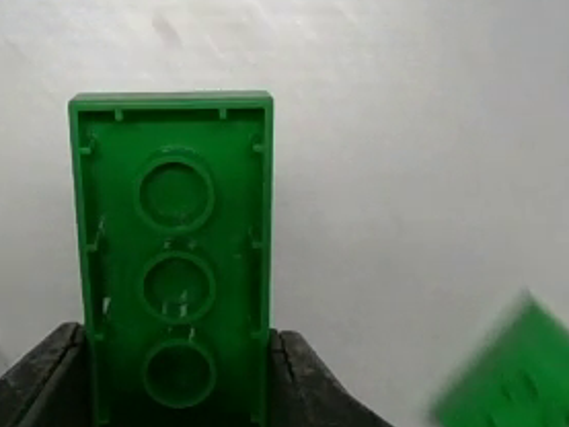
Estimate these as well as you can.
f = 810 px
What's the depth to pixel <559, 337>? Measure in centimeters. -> 24
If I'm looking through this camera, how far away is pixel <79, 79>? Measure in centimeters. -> 23
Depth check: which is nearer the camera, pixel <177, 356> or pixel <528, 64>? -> pixel <177, 356>
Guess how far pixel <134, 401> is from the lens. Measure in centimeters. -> 15
